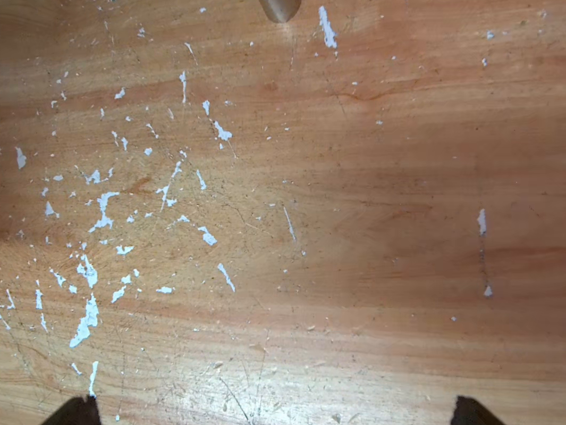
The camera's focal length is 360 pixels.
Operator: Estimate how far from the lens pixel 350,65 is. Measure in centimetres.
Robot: I'd estimate 22.0 centimetres.
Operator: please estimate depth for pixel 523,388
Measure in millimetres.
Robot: About 176 millimetres from the camera.
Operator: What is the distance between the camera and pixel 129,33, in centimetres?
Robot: About 27.1 centimetres from the camera.
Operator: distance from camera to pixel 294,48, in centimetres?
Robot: About 23.2 centimetres.
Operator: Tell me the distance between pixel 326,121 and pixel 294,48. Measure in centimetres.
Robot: Somewhere around 5.1 centimetres.
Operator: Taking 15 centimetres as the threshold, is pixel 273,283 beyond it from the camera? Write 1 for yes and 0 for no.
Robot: 1
